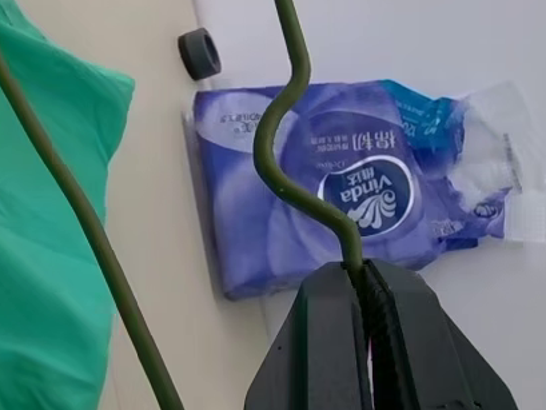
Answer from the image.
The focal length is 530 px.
From where the picture was taken, the spot at column 397, row 158 is about 63.2 centimeters away.
Between the spot at column 506, row 390 and the spot at column 228, row 116, the lens is nearest to the spot at column 506, row 390.
The z-distance from the camera to the spot at column 403, row 257 is 59.7 centimeters.
The image puts the spot at column 168, row 123 at a depth of 59.0 centimeters.
